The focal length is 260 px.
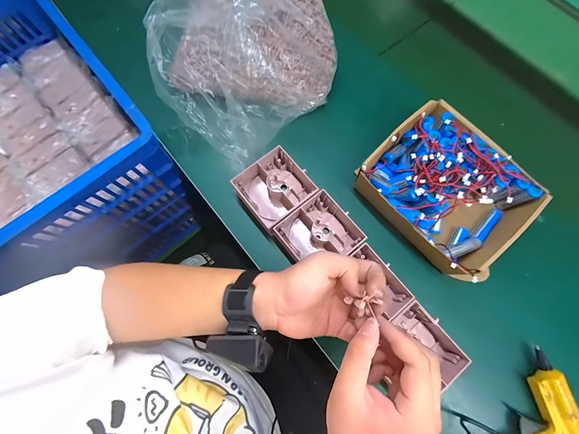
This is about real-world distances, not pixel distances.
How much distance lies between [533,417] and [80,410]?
53.5 centimetres

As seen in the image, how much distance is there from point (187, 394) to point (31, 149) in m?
0.563

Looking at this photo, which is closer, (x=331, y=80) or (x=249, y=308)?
(x=249, y=308)

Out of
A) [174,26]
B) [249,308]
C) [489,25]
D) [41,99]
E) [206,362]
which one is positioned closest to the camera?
[249,308]

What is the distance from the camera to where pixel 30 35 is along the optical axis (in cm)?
57.6

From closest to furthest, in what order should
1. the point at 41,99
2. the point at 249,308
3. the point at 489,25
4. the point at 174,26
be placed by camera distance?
the point at 249,308 → the point at 174,26 → the point at 41,99 → the point at 489,25

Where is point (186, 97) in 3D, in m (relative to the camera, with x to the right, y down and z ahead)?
(-0.171, -0.198, 0.438)

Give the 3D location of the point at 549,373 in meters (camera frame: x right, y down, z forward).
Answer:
(0.350, 0.211, 0.356)

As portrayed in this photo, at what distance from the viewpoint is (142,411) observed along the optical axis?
0.816 ft

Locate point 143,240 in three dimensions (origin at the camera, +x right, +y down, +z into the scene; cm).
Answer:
(-35.2, 5.6, 63.6)

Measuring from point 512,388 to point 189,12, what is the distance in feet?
2.462

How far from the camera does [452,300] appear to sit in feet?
1.344

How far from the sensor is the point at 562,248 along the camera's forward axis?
420 millimetres

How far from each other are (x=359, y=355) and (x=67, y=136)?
2.095 feet

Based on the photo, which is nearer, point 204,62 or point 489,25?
point 204,62

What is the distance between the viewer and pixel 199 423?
0.328 m

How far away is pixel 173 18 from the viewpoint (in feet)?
1.371

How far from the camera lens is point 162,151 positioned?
0.466m

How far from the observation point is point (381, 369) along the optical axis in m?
0.287

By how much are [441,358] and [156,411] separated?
0.373 meters

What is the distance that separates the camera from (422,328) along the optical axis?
0.391m

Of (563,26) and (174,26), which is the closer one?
(174,26)

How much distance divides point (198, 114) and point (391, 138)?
1.042 feet
